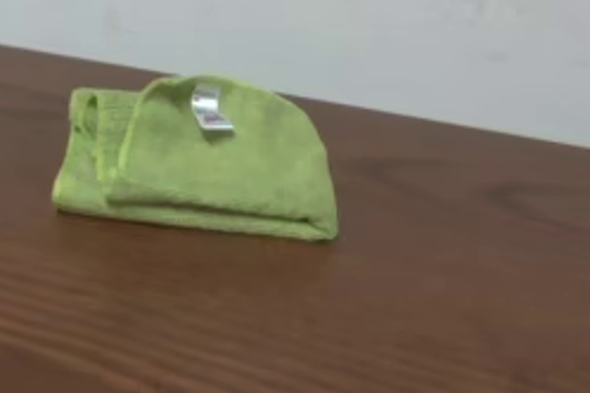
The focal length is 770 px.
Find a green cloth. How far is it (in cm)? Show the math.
Position in the image: (162, 174)
Edges: (70, 138), (327, 165)
Apparent size = sqrt((327 - 70)**2 + (165 - 138)**2) = 258 px
Physical size ~ 16.0 cm
Depth = focal length * physical size / apparent size = 770 * 16.0 / 258 = 47.8 cm
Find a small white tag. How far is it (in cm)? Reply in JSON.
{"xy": [204, 95], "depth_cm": 50.0}
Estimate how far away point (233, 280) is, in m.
0.417
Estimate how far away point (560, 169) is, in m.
0.549
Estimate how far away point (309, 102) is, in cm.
62.8
